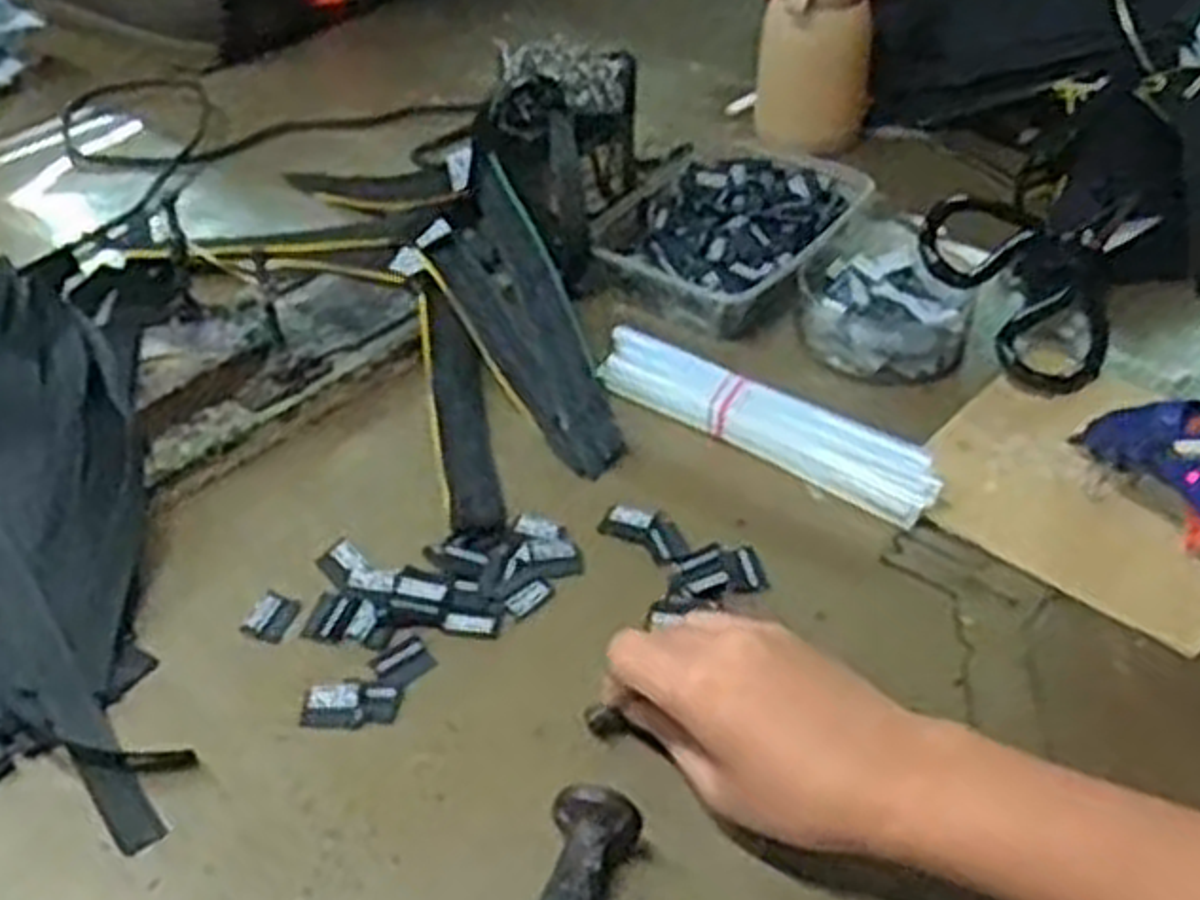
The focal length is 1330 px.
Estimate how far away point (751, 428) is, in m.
0.652
